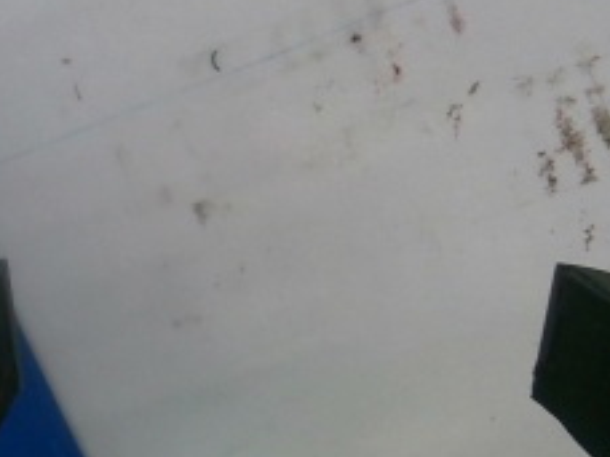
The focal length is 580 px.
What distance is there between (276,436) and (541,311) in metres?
0.106

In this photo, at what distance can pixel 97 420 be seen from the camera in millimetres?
212

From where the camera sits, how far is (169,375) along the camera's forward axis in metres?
0.212

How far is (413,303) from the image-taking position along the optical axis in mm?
214

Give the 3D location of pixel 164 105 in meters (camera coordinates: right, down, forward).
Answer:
(-0.048, -0.042, 0.195)

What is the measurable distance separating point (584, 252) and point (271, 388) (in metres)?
0.119

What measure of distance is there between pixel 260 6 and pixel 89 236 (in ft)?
0.323

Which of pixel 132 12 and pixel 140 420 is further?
pixel 140 420

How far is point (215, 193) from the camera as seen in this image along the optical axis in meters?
0.201

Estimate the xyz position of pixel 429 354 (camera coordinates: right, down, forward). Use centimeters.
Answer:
(4.4, 4.6, 21.8)

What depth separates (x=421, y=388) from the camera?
0.220 m

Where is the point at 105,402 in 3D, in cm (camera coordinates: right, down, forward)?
(-7.6, 6.7, 21.1)

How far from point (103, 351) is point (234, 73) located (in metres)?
0.112

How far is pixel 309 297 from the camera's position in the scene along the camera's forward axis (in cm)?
21.1

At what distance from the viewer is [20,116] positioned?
0.628ft

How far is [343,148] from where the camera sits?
0.202m

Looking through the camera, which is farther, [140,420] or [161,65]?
[140,420]

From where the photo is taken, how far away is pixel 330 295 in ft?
0.692

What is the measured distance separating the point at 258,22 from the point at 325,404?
138 millimetres

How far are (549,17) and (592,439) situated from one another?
0.152 meters
